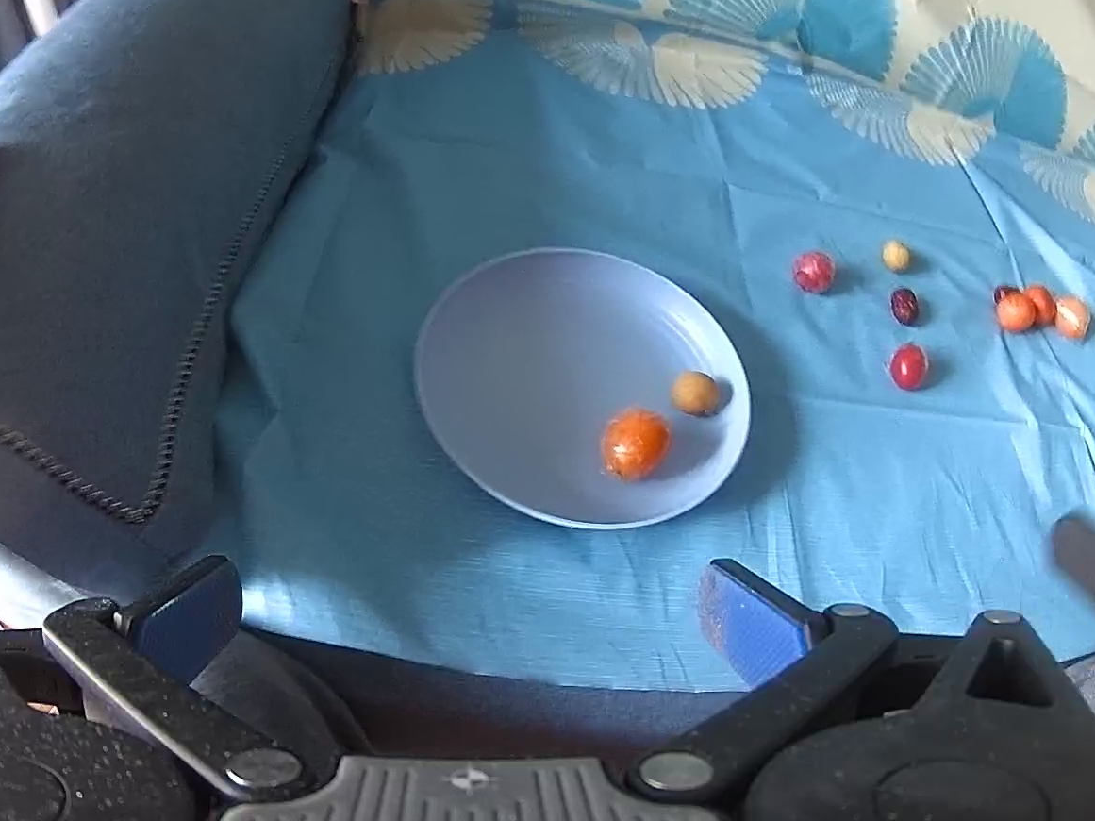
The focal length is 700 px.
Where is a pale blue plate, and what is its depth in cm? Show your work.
Position in the image: (539, 345)
Edges: (419, 335), (745, 443)
Apparent size = √((745 - 419)² + (443 - 335)²) = 343 px
True size ≈ 20.0 cm
Depth = focal length × true size / apparent size = 700 × 20.0 / 343 = 40.8 cm
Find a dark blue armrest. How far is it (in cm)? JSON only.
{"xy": [152, 132], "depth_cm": 34.3}
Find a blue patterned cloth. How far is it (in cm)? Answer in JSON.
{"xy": [497, 124], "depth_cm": 57.7}
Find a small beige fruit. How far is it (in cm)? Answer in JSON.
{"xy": [696, 396], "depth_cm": 40.1}
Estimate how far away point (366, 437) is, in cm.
38.7
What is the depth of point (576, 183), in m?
0.538
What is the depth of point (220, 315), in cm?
40.4
